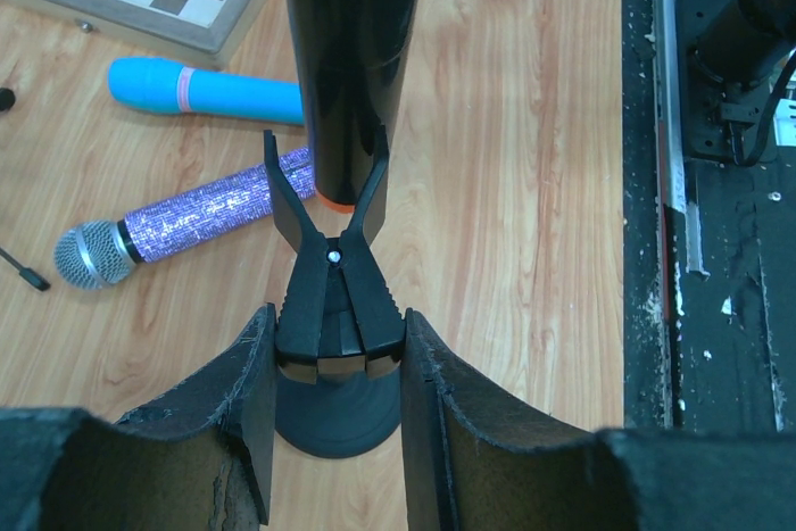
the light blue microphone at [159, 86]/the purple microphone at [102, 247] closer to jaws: The purple microphone.
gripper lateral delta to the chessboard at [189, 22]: Left 0.143 metres.
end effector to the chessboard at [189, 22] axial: 0.365 metres.
